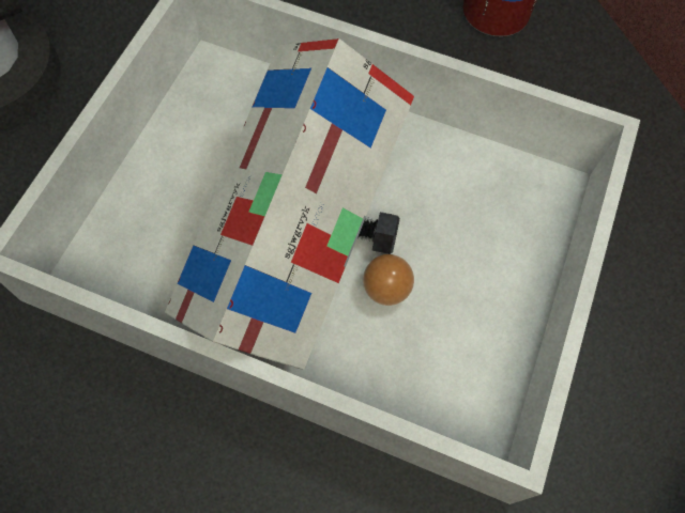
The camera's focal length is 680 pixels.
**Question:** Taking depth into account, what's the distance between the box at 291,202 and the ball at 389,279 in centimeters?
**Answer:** roughly 11.0 centimeters

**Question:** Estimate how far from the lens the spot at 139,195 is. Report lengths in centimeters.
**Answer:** roughly 57.0 centimeters

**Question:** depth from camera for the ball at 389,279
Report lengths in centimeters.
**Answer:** roughly 50.3 centimeters

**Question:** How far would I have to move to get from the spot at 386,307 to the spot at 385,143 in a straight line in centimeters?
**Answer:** roughly 13.5 centimeters

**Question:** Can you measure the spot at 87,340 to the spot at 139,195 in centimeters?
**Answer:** roughly 12.9 centimeters

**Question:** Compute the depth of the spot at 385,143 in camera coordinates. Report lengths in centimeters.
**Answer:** roughly 47.2 centimeters

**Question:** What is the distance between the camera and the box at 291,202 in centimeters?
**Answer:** roughly 43.3 centimeters

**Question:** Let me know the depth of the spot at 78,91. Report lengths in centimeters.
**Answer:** roughly 61.6 centimeters

